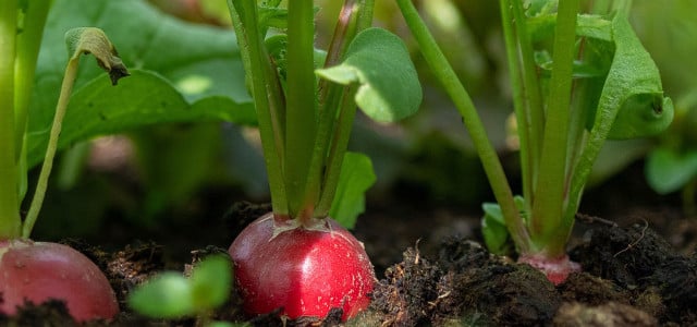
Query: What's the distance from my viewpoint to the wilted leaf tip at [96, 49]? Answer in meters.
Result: 0.267m.
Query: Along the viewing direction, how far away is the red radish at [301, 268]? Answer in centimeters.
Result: 27.1cm.
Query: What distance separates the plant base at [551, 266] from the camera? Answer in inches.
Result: 12.0in.
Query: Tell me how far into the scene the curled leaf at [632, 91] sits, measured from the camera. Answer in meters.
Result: 0.287m.
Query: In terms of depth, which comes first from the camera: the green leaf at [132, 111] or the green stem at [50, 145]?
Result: The green stem.
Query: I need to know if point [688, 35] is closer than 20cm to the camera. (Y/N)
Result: N.
